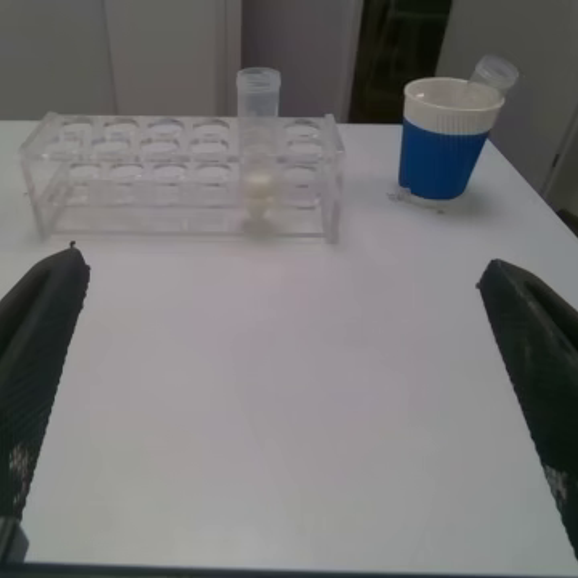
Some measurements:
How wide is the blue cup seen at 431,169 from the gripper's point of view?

I'd estimate 63 mm.

